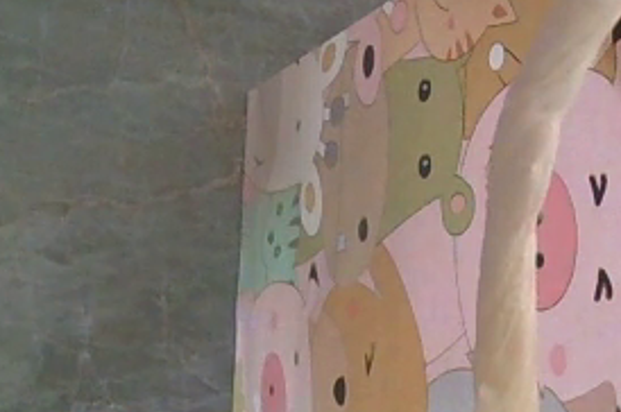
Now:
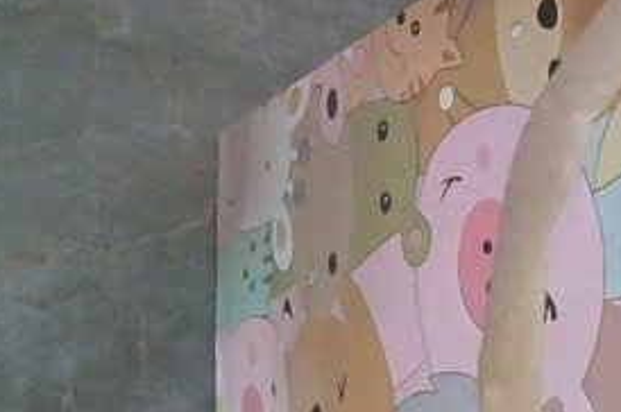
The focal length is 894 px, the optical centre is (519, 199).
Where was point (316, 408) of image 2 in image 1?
[340, 380]
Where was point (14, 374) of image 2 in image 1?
[30, 329]
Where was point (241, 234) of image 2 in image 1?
[268, 195]
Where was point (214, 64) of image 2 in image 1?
[249, 17]
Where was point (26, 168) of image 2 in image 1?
[50, 115]
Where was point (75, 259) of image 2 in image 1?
[98, 212]
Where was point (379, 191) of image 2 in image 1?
[418, 154]
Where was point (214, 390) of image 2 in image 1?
[234, 356]
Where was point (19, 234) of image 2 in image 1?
[41, 183]
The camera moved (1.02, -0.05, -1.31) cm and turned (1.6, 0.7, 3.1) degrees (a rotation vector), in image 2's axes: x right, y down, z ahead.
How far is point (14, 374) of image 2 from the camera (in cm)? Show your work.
In image 1: (30, 329)
Lens distortion: small
Without the rotation = (30, 329) rotated by (-1.6, -0.7, -3.1) degrees = (22, 382)
Shift in x = 22 − 14 = 8 px, too small to triangulate
Depth ≈ 26.2 cm
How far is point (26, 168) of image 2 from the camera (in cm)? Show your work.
In image 1: (50, 115)
Lens distortion: small
Without the rotation = (50, 115) rotated by (-1.6, -0.7, -3.1) degrees = (34, 166)
Shift in x = 34 − 26 = 8 px, too small to triangulate
Depth ≈ 27.4 cm
